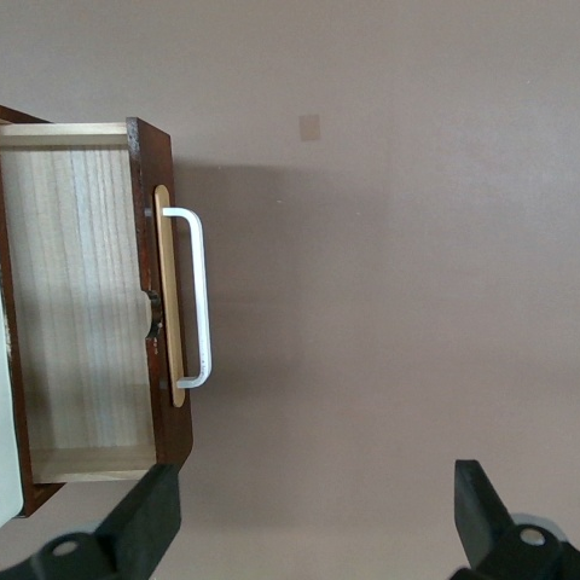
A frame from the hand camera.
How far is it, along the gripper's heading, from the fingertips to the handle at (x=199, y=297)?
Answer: 27.6 cm
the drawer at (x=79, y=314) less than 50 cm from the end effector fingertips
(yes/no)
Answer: Yes
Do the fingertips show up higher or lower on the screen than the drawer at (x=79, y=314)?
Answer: Lower
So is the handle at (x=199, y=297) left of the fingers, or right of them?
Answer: Left
